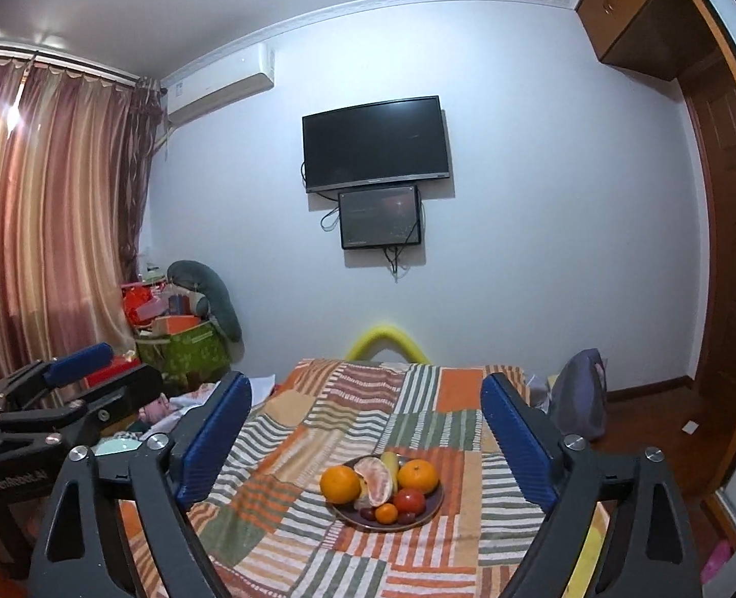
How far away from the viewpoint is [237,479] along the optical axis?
0.462 m

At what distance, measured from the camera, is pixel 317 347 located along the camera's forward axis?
1728mm

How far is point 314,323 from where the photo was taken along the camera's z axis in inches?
67.17

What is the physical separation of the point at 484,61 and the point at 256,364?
220.0 cm

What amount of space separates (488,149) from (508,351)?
102.0 centimetres

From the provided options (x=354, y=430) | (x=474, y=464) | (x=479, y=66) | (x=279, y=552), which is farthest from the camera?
(x=479, y=66)

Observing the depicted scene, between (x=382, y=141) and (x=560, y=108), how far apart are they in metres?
0.986

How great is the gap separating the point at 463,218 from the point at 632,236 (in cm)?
97.9

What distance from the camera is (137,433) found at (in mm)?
803

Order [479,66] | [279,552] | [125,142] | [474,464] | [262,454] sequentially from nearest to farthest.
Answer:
[279,552] < [474,464] < [262,454] < [479,66] < [125,142]

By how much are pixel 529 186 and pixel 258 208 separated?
1.456 m

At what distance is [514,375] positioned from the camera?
774 millimetres

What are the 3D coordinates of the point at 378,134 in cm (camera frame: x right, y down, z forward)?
(5.1, -79.6, 137.9)

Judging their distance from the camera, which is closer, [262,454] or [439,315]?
[262,454]

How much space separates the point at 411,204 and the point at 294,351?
3.381 ft

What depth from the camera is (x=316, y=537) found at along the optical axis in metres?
0.360

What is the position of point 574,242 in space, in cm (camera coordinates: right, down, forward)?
(103.7, -27.7, 131.6)

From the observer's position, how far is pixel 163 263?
1.893 meters

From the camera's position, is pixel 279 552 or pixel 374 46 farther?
pixel 374 46

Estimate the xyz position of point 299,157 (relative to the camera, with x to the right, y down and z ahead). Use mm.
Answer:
(-370, -769, 1562)

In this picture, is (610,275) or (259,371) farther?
(259,371)

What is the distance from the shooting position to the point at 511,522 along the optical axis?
343 mm

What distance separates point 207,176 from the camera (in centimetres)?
171.0
